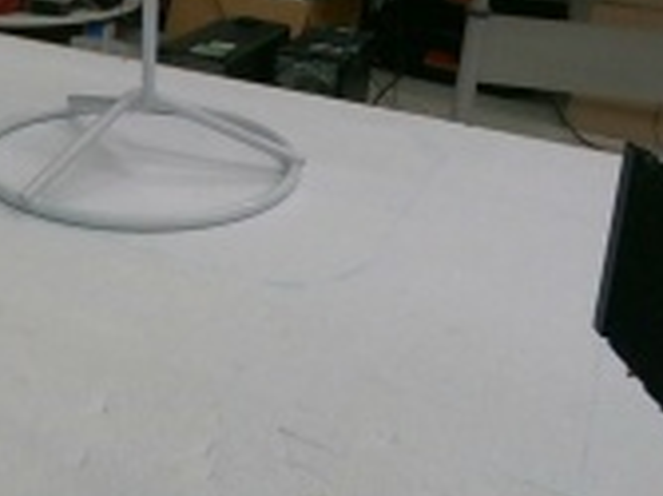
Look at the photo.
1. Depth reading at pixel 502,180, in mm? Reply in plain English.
That's 384 millimetres.
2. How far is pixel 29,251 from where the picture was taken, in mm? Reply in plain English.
I'd estimate 274 millimetres.
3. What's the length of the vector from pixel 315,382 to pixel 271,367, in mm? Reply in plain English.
Best guess: 13 millimetres.
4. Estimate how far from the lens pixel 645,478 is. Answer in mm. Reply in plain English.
Around 220 millimetres.
